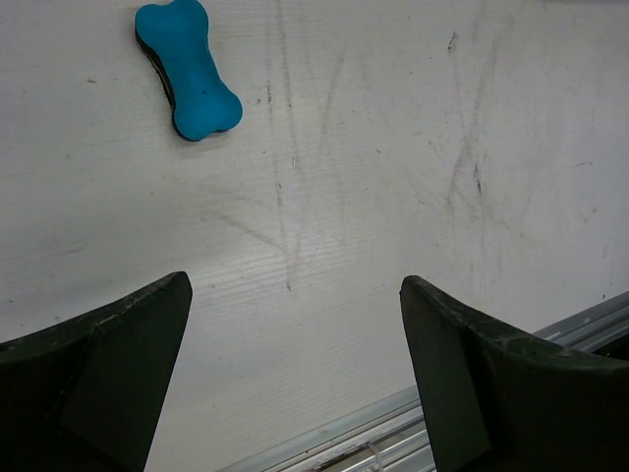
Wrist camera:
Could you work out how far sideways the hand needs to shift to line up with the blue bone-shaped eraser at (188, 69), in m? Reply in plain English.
Seen from the wrist camera, the blue bone-shaped eraser at (188, 69) is offset from the fingertips by 0.060 m left.
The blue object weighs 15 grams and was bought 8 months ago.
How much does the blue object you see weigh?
15 grams
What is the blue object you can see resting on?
The blue object is on a scuffed white surface.
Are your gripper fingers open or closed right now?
Open, holding nothing
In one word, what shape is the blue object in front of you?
Bone
